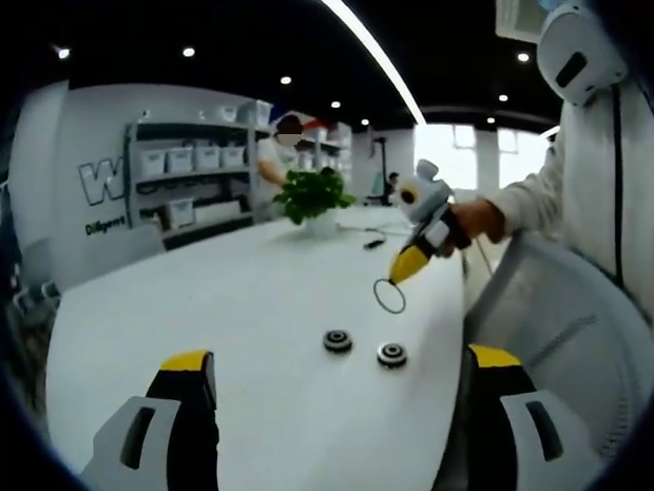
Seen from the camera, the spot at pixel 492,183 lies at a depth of 388.3 centimetres.
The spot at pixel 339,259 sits 71.5 centimetres from the camera.
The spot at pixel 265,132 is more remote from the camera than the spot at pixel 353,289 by 209.6 centimetres.
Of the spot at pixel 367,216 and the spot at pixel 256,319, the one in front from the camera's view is the spot at pixel 256,319.
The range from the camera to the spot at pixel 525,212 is 27.5 centimetres.
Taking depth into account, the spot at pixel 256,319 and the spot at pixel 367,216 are 119.9 centimetres apart.
